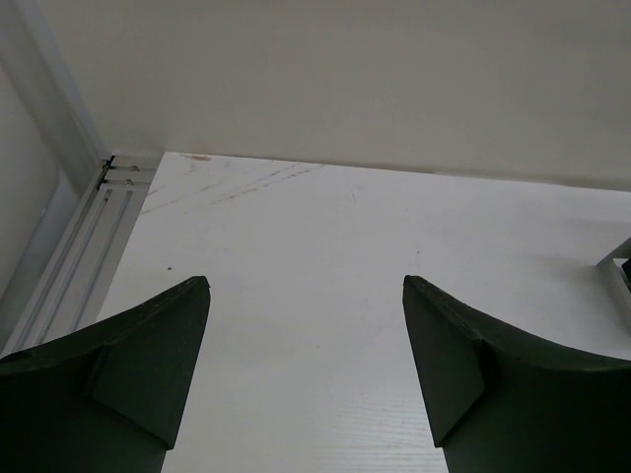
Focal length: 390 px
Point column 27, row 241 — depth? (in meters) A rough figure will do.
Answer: 0.54 meters
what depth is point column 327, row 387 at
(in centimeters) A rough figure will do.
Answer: 40 centimeters
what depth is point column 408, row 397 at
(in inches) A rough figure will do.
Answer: 16 inches
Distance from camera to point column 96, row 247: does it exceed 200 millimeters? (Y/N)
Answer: Y
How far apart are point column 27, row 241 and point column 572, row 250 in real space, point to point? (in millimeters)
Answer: 775 millimeters
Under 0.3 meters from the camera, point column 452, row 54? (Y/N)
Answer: N
